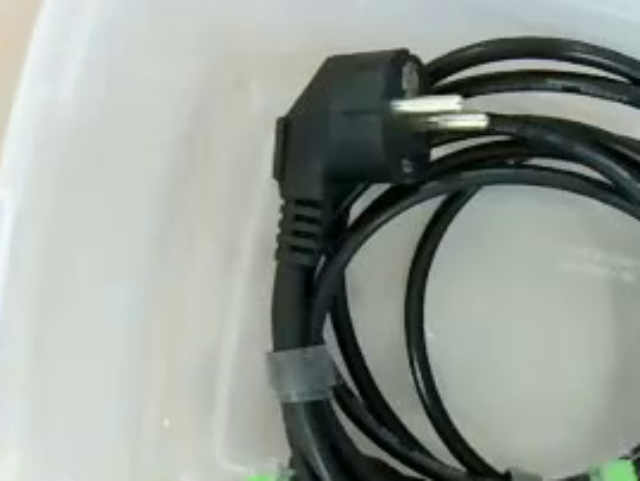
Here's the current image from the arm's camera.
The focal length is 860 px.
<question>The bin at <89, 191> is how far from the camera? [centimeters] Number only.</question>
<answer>20.9</answer>
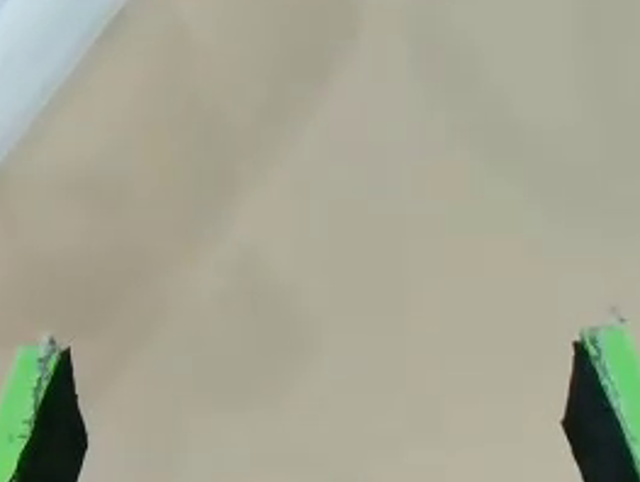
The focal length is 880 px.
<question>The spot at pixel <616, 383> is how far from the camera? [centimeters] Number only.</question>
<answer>12.2</answer>
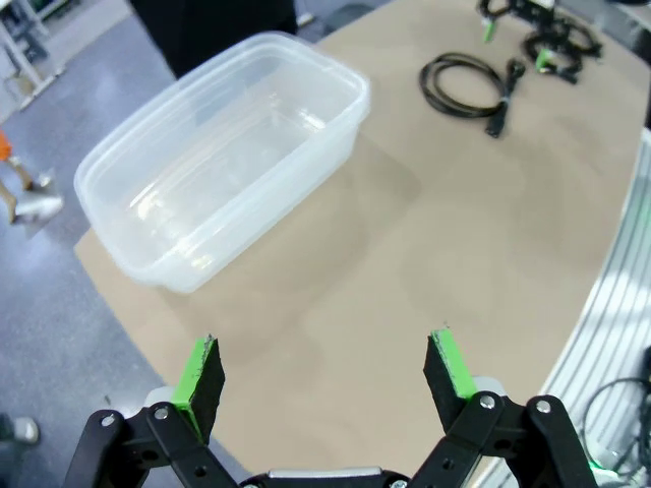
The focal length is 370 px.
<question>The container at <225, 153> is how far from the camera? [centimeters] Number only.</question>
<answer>49.5</answer>
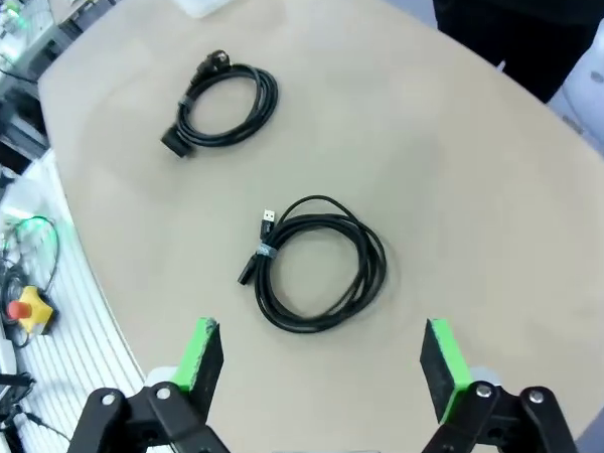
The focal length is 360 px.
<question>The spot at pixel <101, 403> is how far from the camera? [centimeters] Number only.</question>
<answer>8.3</answer>
